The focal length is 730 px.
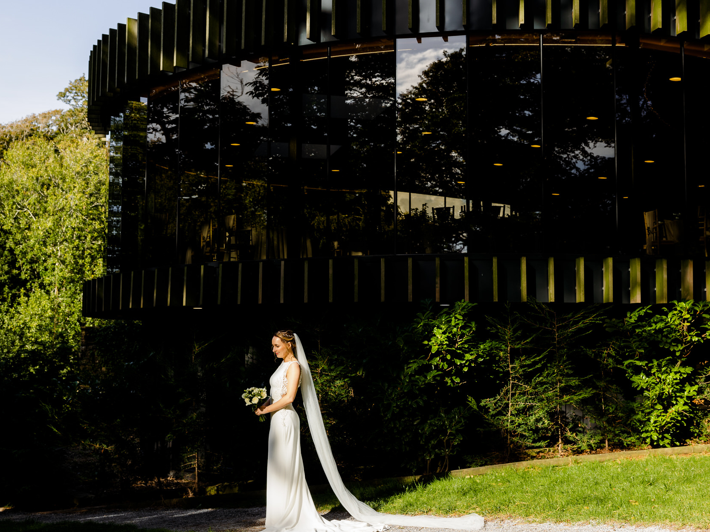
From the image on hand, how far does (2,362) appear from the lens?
1364 centimetres

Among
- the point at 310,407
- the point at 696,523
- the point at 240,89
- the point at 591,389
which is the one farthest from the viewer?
the point at 240,89

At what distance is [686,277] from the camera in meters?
12.0

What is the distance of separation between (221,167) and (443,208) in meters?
4.72

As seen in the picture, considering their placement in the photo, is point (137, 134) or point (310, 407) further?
point (137, 134)

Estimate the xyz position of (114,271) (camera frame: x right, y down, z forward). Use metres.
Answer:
(-5.76, 0.13, 17.80)

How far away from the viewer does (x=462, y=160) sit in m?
12.7

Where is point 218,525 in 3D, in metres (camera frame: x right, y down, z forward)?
(-1.58, 3.01, 8.63)

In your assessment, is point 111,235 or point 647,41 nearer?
point 647,41

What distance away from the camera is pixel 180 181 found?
50.4ft

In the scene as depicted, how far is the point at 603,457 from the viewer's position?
10.5 m

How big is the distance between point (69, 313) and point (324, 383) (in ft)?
66.8

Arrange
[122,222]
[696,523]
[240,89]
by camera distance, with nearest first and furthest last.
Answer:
[696,523]
[240,89]
[122,222]

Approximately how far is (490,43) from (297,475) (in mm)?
8335

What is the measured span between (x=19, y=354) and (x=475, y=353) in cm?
847

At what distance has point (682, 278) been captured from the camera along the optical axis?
12.0 m

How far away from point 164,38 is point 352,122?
4432 mm

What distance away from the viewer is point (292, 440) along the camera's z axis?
812 cm

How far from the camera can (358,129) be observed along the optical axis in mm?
13518

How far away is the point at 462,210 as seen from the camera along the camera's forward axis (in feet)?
41.1

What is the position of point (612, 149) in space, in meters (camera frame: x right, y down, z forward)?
(4.58, -2.08, 12.88)

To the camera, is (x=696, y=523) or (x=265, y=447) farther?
(x=265, y=447)

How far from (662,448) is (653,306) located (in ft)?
7.64
